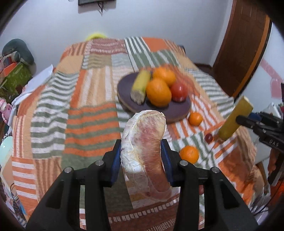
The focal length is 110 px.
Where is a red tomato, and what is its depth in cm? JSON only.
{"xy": [179, 89], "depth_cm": 25.1}
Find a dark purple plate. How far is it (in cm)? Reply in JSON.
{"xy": [177, 110], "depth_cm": 25.0}
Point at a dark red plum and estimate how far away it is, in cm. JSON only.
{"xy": [208, 138], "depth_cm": 21.0}
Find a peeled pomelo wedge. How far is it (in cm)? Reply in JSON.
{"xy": [144, 142], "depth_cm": 10.6}
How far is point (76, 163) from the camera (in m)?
0.14
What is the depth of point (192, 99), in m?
0.28
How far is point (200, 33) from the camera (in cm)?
120.0
